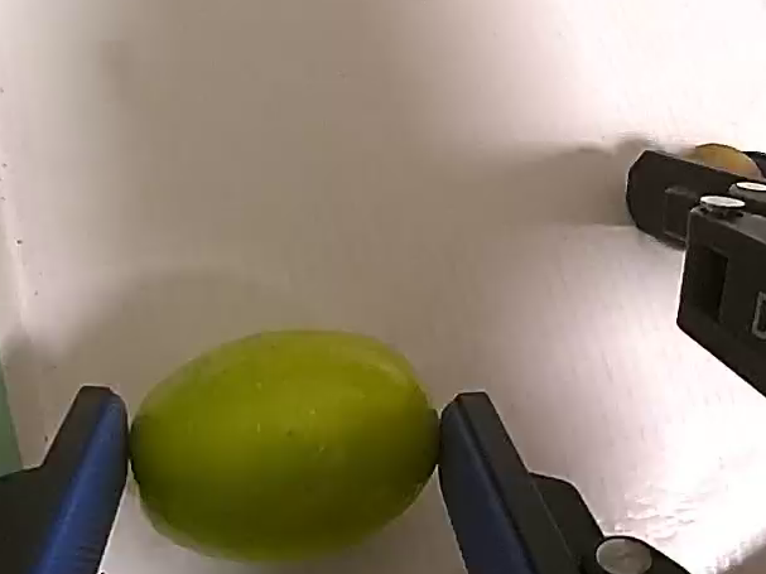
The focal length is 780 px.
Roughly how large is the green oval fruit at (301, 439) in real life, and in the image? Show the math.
Actual span ~ 4.7 cm
Opposite edges: (140, 489), (427, 401)
Span in the image = sqrt((427 - 140)**2 + (489 - 401)**2) = 300 px
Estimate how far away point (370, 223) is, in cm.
16.0
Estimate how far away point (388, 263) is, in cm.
15.8
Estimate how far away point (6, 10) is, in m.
0.165
